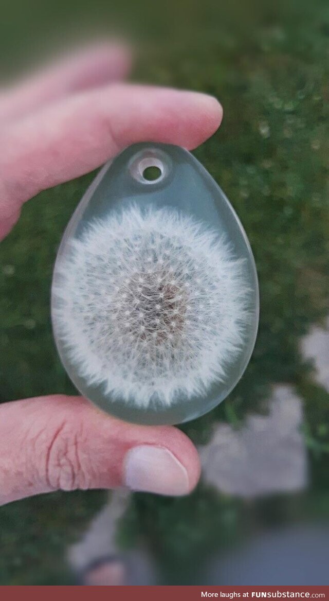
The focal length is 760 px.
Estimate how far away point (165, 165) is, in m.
0.178
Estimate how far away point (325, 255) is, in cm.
23.1
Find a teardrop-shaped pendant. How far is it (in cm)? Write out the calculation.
Position in the image: (154, 289)
Opposite edges: (152, 145), (157, 422)
Span in pixels = √((157 - 152)² + (422 - 145)²) = 277 px
Real span ≈ 6.4 cm
Depth = focal length × real span / span in pixels = 760 × 6.4 / 277 = 17.6 cm
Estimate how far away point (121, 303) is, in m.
0.172
